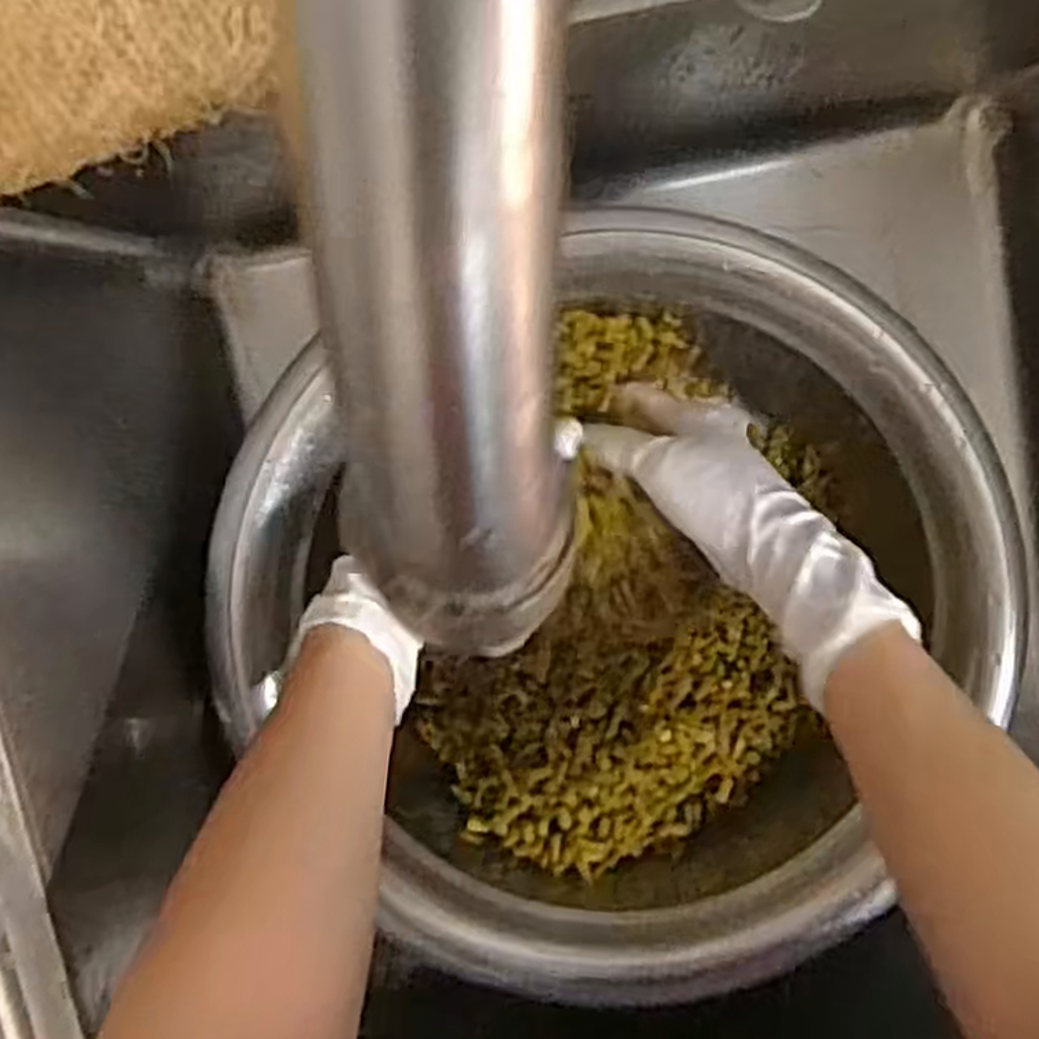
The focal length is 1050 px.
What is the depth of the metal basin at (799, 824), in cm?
53.0
